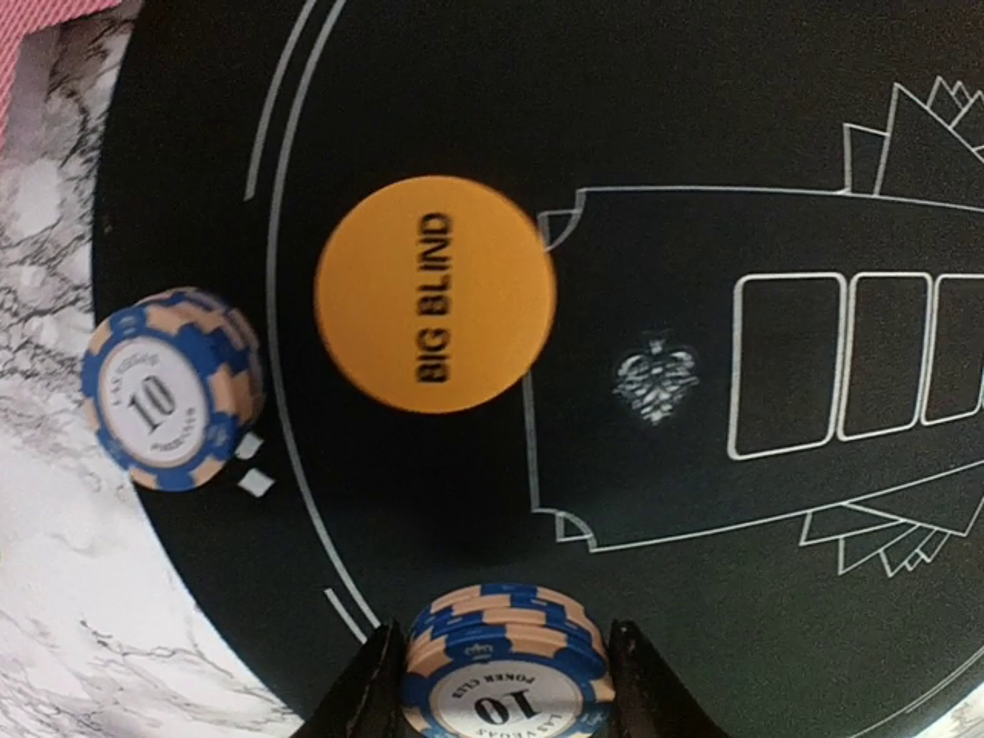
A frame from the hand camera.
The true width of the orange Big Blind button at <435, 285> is 5.0cm.
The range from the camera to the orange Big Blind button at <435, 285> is 10.3cm.
